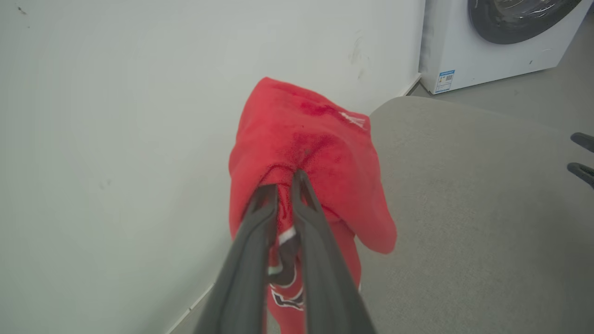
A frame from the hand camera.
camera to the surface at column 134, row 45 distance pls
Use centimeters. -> The surface at column 134, row 45 sits about 32.8 cm away.
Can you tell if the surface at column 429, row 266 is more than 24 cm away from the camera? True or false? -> True
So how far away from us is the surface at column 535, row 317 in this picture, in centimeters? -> Maybe 30.6 cm.
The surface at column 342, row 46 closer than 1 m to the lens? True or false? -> True
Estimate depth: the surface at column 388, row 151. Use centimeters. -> 60.1 cm or so.
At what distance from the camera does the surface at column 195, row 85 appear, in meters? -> 0.406 m, roughly.
